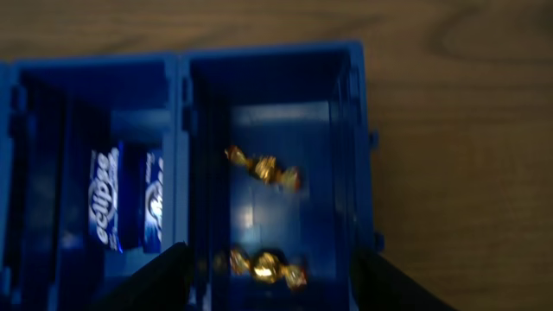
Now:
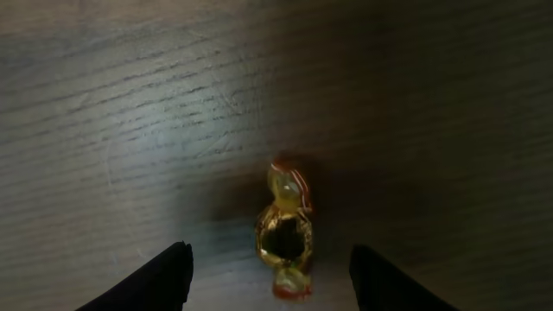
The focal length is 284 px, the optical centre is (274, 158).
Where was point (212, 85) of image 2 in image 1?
out of view
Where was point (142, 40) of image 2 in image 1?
out of view
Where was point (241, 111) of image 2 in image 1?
out of view
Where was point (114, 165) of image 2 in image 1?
out of view
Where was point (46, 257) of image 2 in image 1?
out of view
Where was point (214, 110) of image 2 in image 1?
out of view
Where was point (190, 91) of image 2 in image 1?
out of view
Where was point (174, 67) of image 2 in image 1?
out of view
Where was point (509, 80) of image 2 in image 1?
out of view
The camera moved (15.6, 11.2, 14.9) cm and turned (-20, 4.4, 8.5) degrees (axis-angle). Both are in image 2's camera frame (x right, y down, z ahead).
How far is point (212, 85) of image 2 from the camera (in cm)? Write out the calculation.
Same point in image 1: out of view, so can't triangulate
Depth ≈ 10.4 cm
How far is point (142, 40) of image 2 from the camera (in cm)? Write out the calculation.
Same point in image 1: out of view, so can't triangulate
Depth ≈ 10.0 cm
